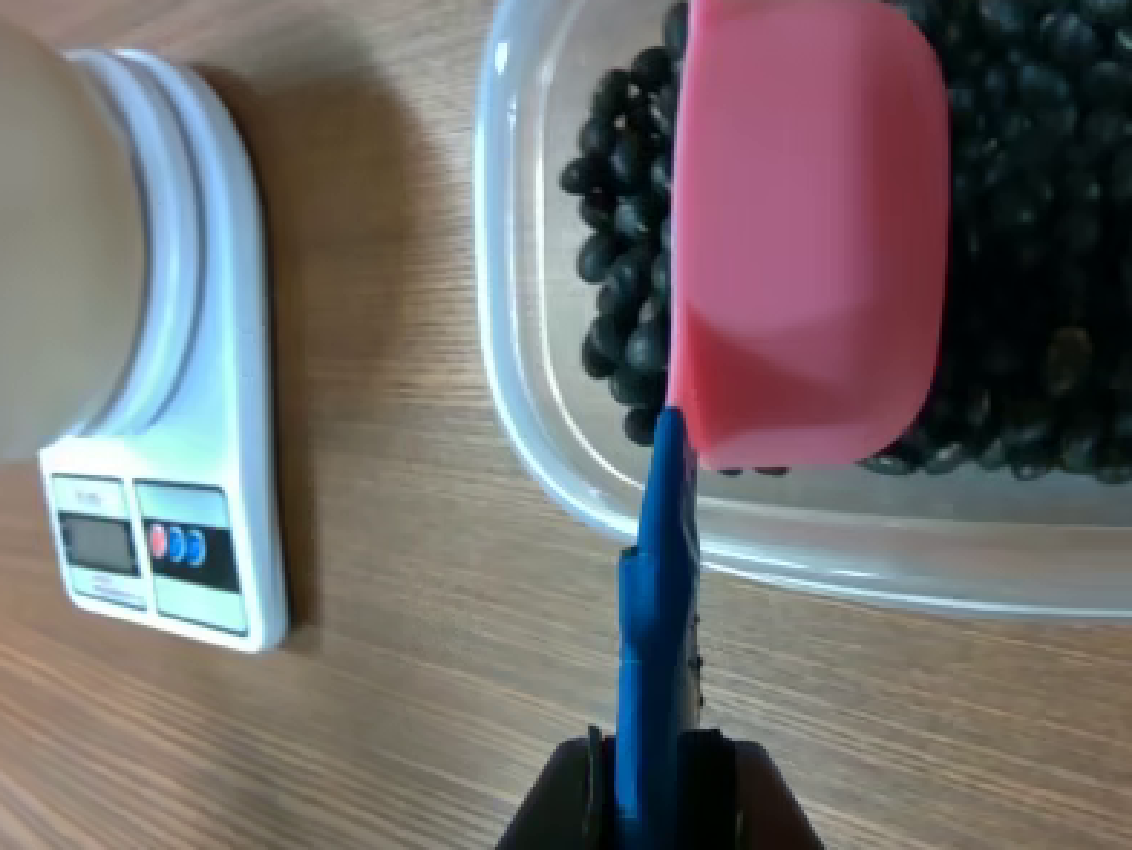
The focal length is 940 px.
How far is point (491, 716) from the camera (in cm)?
28.7
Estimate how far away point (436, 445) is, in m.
0.29
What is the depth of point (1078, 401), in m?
0.15
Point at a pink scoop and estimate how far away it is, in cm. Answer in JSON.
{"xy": [813, 182], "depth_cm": 12.4}
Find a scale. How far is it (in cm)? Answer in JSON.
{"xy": [162, 473], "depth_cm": 34.5}
